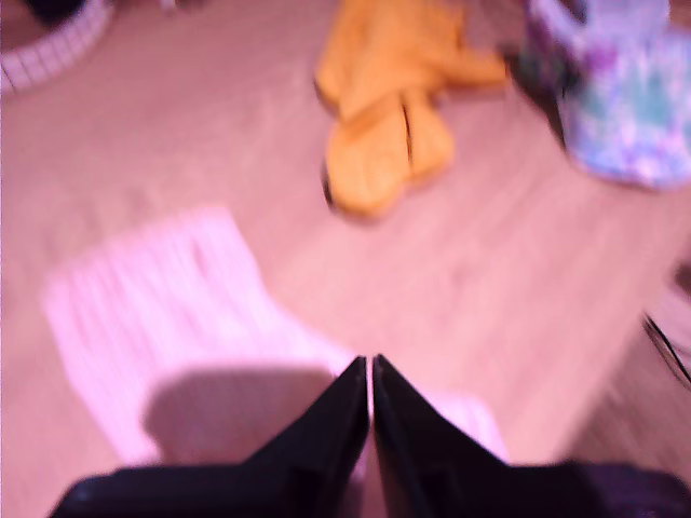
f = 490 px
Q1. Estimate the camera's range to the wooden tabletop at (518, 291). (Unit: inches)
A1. 11.5 in

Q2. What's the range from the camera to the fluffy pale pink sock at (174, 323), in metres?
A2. 0.249 m

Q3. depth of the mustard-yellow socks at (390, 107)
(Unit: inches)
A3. 12.1 in

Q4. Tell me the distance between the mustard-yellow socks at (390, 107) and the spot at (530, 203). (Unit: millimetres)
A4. 112 mm

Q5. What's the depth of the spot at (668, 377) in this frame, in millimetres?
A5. 274 mm

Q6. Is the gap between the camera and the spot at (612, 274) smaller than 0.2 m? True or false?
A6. false

